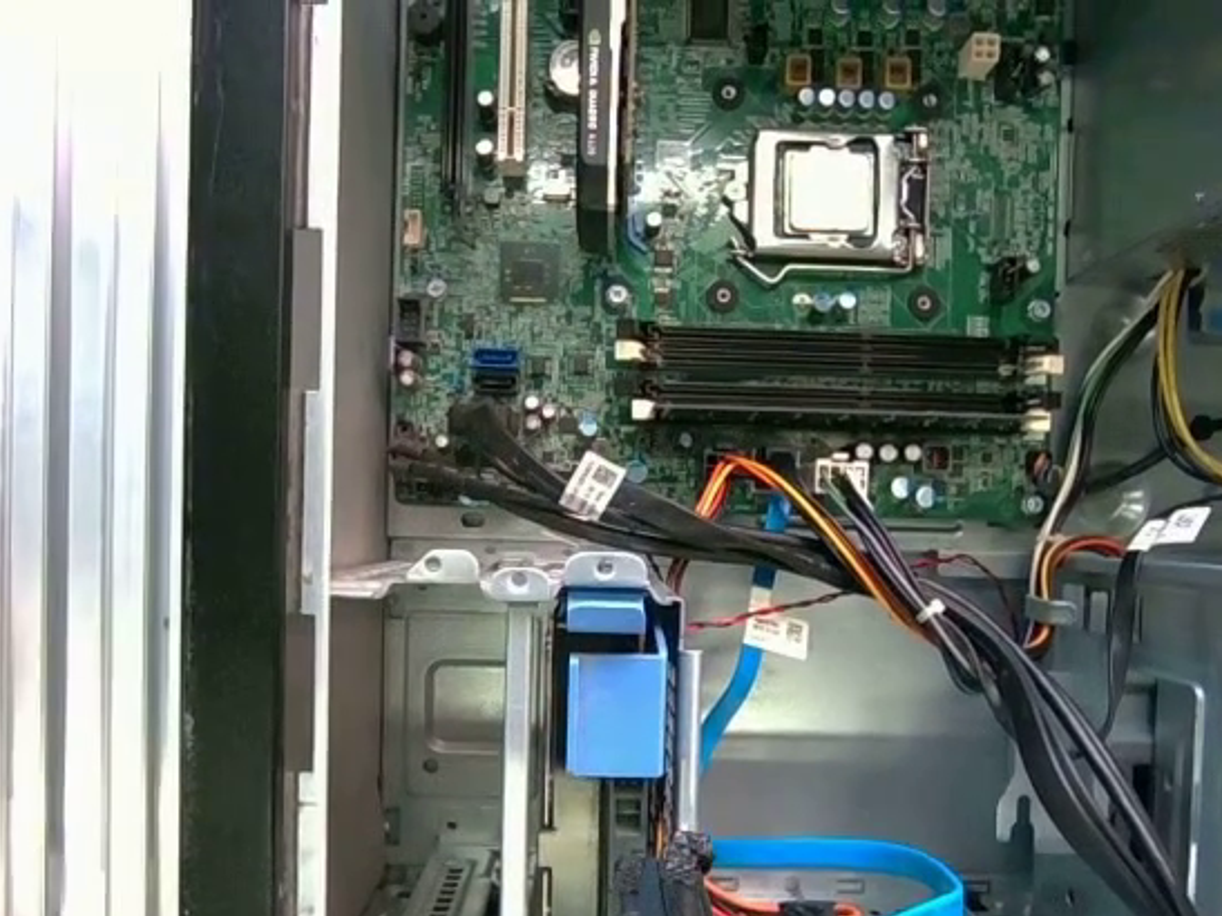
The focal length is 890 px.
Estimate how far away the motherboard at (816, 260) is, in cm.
32.9
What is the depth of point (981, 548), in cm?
33.7
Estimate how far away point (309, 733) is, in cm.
17.6
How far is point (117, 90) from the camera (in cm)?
33.7
